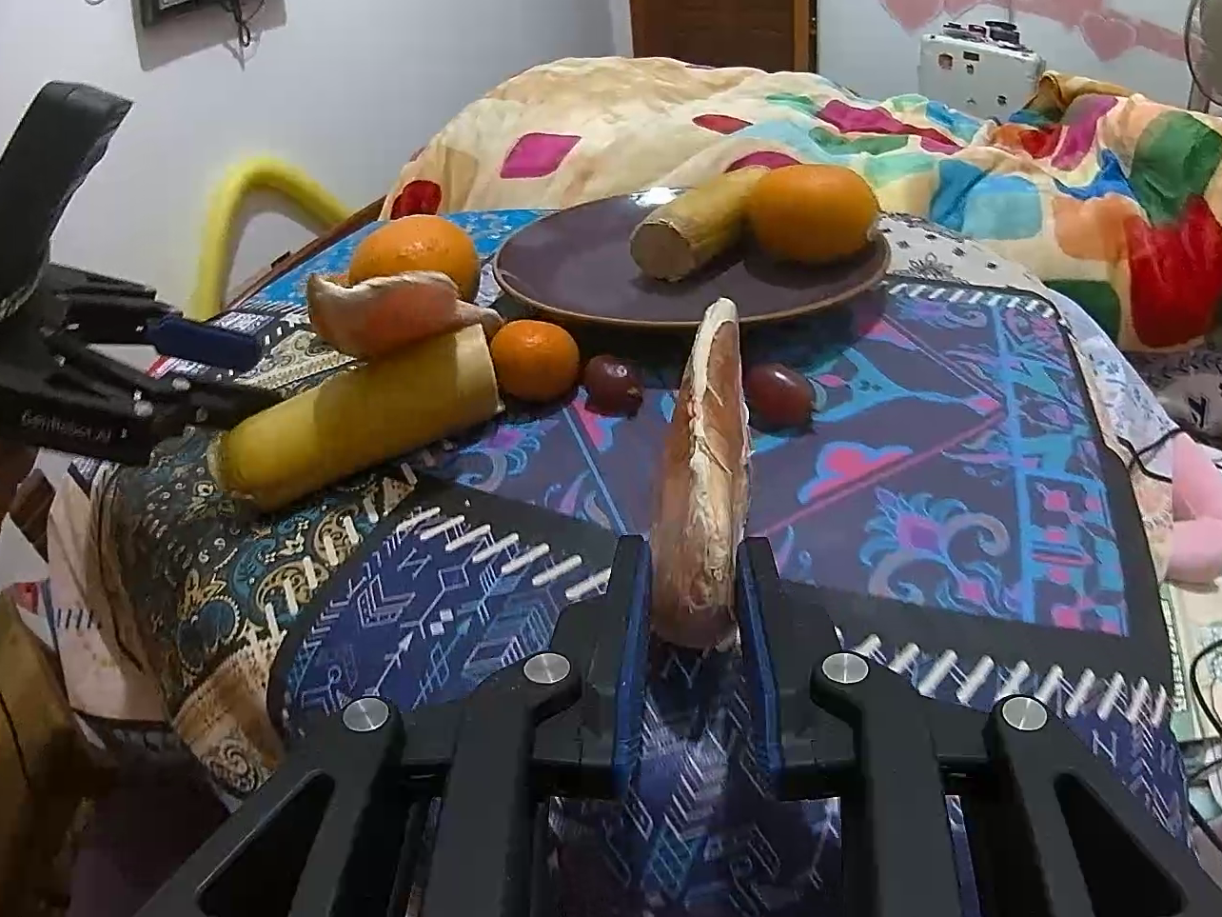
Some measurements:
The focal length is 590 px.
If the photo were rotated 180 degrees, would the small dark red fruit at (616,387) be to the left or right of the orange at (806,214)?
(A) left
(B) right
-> B
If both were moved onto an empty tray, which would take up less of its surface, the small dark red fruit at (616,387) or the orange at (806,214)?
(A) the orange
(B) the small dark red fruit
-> B
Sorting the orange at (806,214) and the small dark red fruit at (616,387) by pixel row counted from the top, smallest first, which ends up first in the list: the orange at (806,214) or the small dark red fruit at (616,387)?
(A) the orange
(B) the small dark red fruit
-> A
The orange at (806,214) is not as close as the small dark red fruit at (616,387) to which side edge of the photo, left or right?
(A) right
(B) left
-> B
